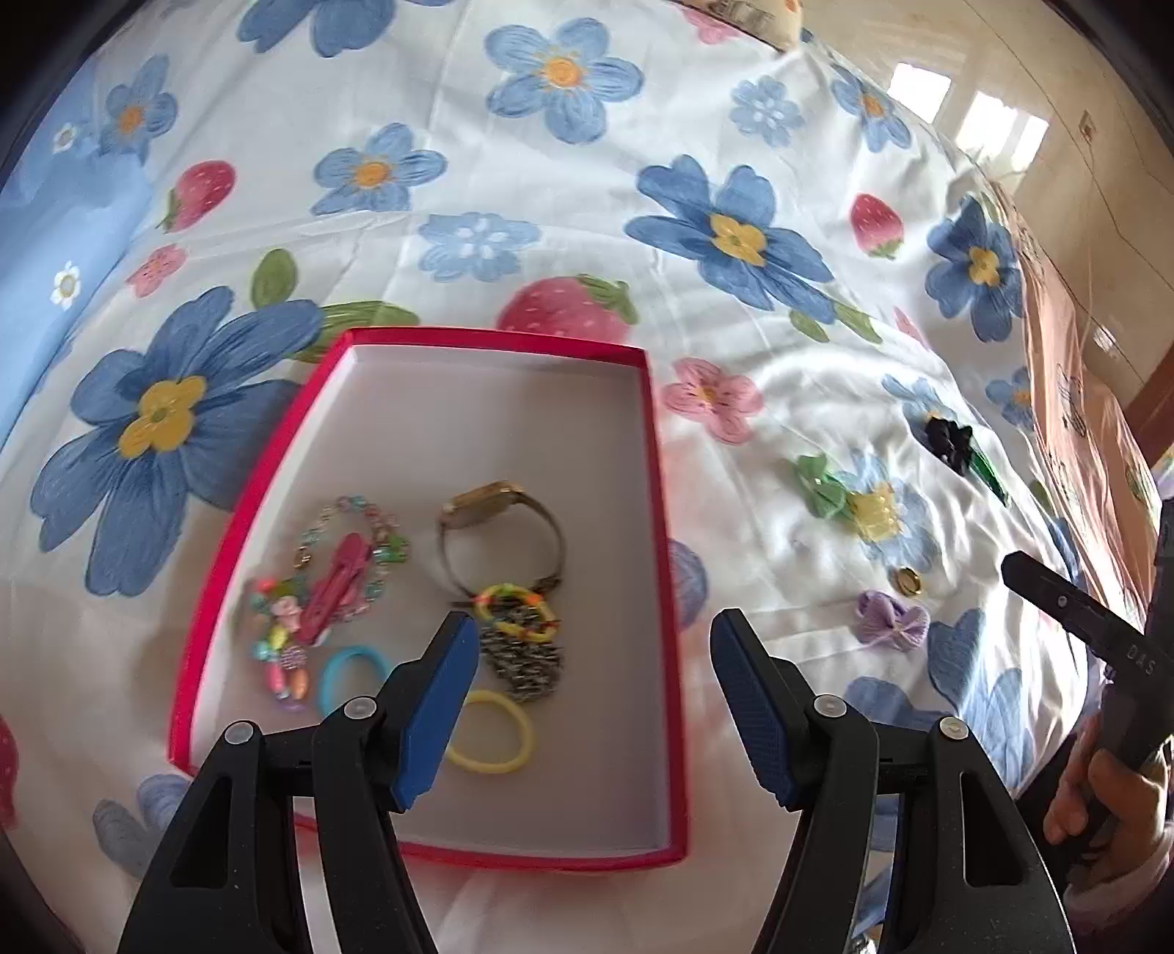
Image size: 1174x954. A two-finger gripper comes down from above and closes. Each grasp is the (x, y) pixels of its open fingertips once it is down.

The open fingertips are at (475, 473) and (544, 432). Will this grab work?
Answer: No

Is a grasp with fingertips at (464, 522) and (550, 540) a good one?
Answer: No

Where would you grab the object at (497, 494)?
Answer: [[428, 510], [590, 553]]

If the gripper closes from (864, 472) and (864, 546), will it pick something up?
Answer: Yes

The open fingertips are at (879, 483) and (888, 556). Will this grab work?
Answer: Yes

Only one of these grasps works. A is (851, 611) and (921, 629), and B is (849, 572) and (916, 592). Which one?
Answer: A

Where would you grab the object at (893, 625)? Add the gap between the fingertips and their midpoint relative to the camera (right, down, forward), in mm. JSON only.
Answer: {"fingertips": [[844, 589], [930, 644]], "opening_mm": 77, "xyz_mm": [176, 69, 223]}

